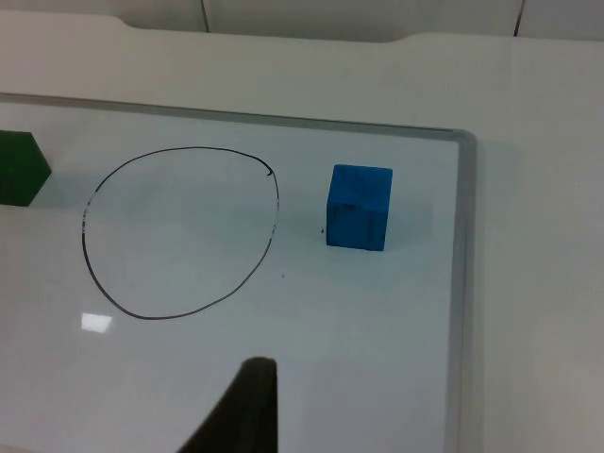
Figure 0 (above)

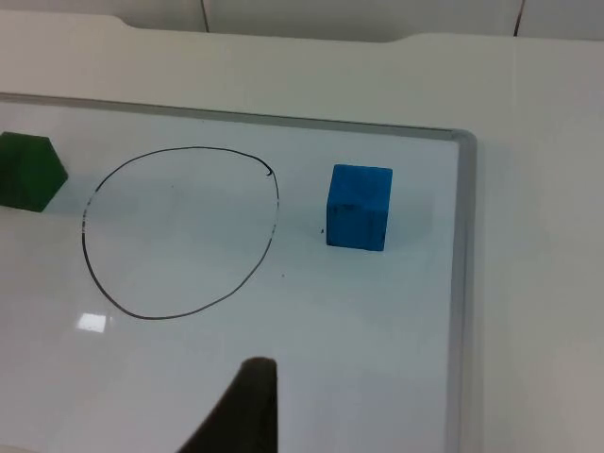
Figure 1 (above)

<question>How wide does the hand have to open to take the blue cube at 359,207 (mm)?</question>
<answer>approx. 48 millimeters</answer>
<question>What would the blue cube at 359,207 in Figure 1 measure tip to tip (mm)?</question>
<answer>approx. 68 millimeters</answer>
